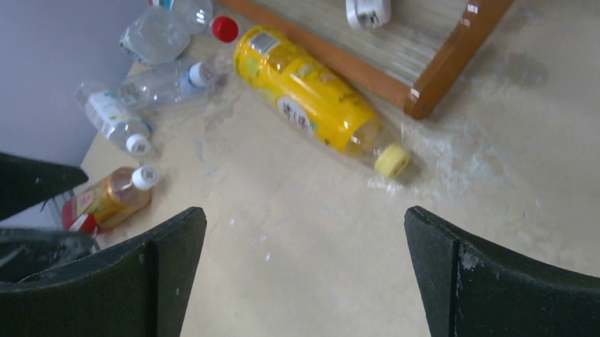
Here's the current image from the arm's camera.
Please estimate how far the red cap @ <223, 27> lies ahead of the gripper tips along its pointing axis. 0.340 m
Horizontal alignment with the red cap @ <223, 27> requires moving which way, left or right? left
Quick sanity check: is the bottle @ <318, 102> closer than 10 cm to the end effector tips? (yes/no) no
